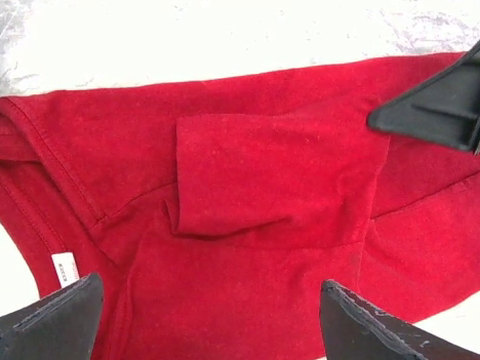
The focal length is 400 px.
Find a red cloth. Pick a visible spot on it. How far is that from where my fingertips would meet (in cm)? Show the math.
Where the fingertips would meet: at (209, 288), depth: about 14.9 cm
Red cloth: at (213, 197), depth: about 29.9 cm
Ahead = object depth - fingertip depth = 29.9 - 14.9 = 15.0 cm
Right of the fingertips: about -0.2 cm
Down from the fingertips: about -5.0 cm
Total distance = sqrt(ahead^2 + right^2 + down^2) = sqrt(15.0^2 + (-0.2)^2 + (-5.0)^2) = 15.8 cm
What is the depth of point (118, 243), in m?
0.286
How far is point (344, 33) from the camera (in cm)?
39.6
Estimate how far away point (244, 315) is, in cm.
30.9
